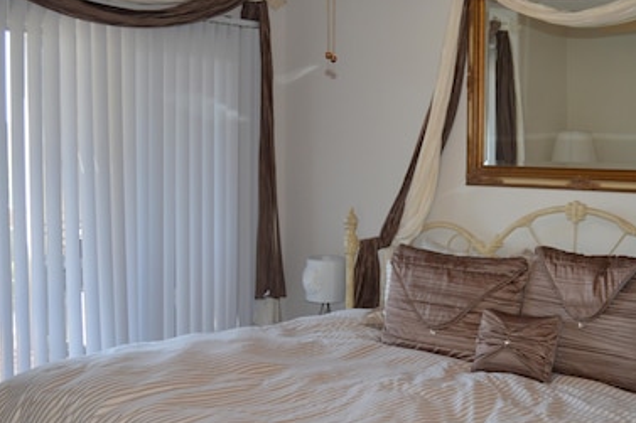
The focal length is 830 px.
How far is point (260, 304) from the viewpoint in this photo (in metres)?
4.96

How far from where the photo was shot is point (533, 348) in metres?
2.96

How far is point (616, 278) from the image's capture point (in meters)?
2.98

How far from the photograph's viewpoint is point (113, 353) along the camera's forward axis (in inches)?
125

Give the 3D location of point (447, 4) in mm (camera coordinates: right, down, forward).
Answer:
(659, -1052, 4228)

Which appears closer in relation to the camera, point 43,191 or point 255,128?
point 43,191

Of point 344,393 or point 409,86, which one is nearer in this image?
point 344,393

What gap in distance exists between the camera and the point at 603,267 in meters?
3.04

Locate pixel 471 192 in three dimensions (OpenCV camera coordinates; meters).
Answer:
(0.77, -0.09, 4.17)

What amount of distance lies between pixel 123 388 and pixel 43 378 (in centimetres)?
38

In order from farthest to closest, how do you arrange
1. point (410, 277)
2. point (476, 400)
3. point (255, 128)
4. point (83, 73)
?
point (255, 128)
point (83, 73)
point (410, 277)
point (476, 400)

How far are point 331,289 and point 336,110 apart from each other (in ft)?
3.48

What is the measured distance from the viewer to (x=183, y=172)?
4.55m

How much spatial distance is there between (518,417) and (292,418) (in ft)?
2.25

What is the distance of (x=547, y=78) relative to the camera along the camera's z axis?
3.87m

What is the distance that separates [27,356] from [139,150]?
1188 mm

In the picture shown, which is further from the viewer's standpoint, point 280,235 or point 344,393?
point 280,235

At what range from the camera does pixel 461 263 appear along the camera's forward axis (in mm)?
3441

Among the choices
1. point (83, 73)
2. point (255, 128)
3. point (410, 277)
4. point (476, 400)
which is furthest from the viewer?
point (255, 128)

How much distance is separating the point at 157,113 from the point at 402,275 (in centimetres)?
171

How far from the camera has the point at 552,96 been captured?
386 cm

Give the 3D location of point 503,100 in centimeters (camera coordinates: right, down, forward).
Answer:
(90, -54, 403)

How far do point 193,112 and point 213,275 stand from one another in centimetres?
93
